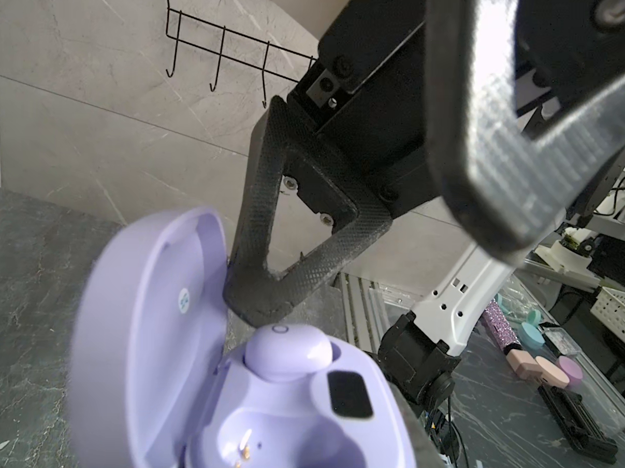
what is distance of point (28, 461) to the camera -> 32.3 cm
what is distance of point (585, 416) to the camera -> 59.8 cm
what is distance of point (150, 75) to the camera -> 59.5 cm
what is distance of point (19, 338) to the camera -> 41.2 cm
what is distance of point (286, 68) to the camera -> 58.3 cm
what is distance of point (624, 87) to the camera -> 6.5 cm
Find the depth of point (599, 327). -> 109.1 cm
